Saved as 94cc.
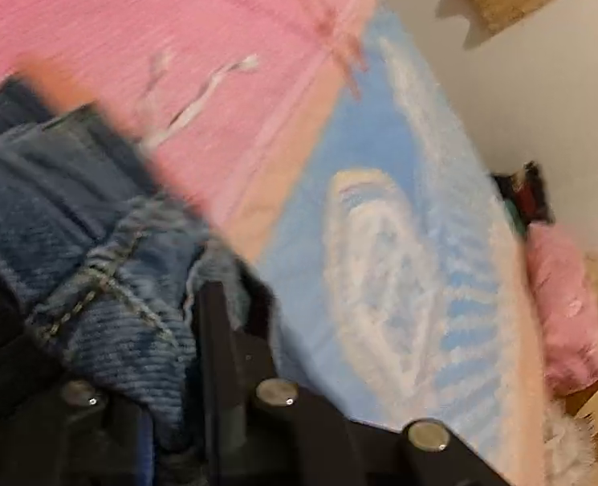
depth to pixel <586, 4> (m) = 1.85
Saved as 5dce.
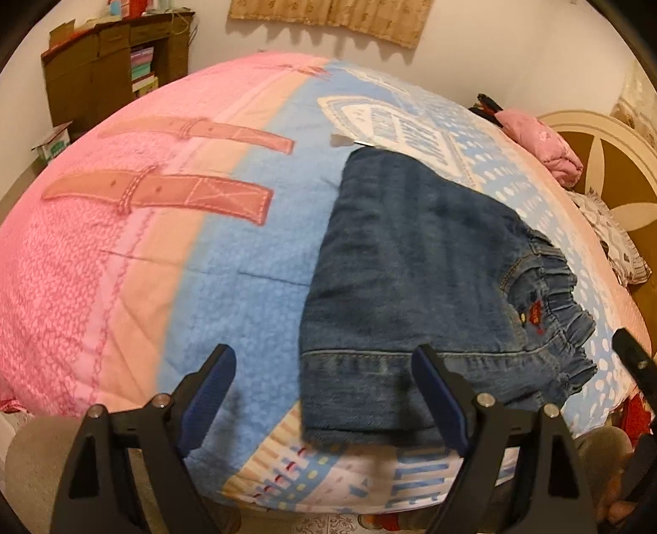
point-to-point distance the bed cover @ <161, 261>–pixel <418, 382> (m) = 0.18
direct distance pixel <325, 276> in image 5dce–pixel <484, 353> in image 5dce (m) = 0.12
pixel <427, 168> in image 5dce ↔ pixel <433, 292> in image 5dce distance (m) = 0.12
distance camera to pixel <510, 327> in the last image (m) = 0.16
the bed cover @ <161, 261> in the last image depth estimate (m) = 0.16
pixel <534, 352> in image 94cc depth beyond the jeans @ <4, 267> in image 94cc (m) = 1.37
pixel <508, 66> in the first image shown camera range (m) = 2.16
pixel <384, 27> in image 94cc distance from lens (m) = 1.10
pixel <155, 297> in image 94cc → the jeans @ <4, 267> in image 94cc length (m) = 0.03
